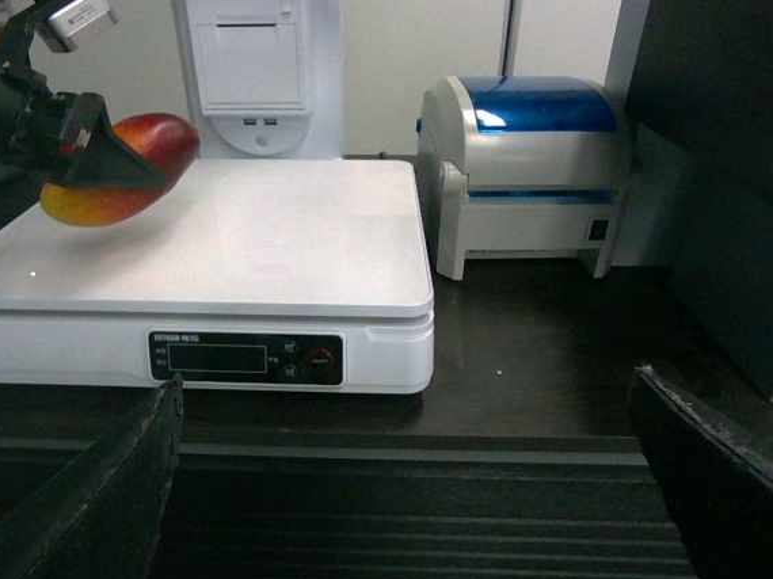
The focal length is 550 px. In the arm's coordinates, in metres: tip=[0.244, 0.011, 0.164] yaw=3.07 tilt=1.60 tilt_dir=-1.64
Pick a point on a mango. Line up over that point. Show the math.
Mango: at (163, 140)
Going straight down, the gripper lands: below the image
Error right in the image ≈ -0.150 m
Error up in the image ≈ 0.314 m
Image right, in the arm's axes = (cos(yaw), sin(yaw)) = (cos(3.07), sin(3.07)) = (-0.997, 0.072)
Image up, in the arm's axes = (-sin(yaw), cos(yaw)) = (-0.072, -0.997)
Move = error right × image right + error up × image up = -0.150 × (-0.997, 0.072) + 0.314 × (-0.072, -0.997) = (0.127, -0.324) m
Target = tip + move = (0.244, 0.011) + (0.127, -0.324) = (0.371, -0.313) m
Distance to move = √(0.127² + (-0.324)²) = 0.348 m
Lined up before moving (within 0.02 m)? 0.348 ≥ 0.02, so no
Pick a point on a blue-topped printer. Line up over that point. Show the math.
Blue-topped printer: at (528, 174)
Going straight down, the gripper lands: below the image
Error right in the image ≈ 0.143 m
Error up in the image ≈ 0.397 m
Image right, in the arm's axes = (cos(yaw), sin(yaw)) = (cos(3.07), sin(3.07)) = (-0.997, 0.072)
Image up, in the arm's axes = (-sin(yaw), cos(yaw)) = (-0.072, -0.997)
Move = error right × image right + error up × image up = 0.143 × (-0.997, 0.072) + 0.397 × (-0.072, -0.997) = (-0.171, -0.386) m
Target = tip + move = (0.244, 0.011) + (-0.171, -0.386) = (0.073, -0.375) m
Distance to move = √((-0.171)² + (-0.386)²) = 0.422 m
Lined up before moving (within 0.02 m)? 0.422 ≥ 0.02, so no
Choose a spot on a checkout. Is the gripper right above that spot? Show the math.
Checkout: at (448, 530)
Going straight down, the gripper lands: below the image
Error right in the image ≈ 0.064 m
Error up in the image ≈ 0.197 m
Image right, in the arm's axes = (cos(yaw), sin(yaw)) = (cos(3.07), sin(3.07)) = (-0.997, 0.072)
Image up, in the arm's axes = (-sin(yaw), cos(yaw)) = (-0.072, -0.997)
Move = error right × image right + error up × image up = 0.064 × (-0.997, 0.072) + 0.197 × (-0.072, -0.997) = (-0.078, -0.192) m
Target = tip + move = (0.244, 0.011) + (-0.078, -0.192) = (0.166, -0.181) m
Distance to move = √((-0.078)² + (-0.192)²) = 0.207 m
Lined up (within 0.02 m)? 0.207 ≥ 0.02, so no
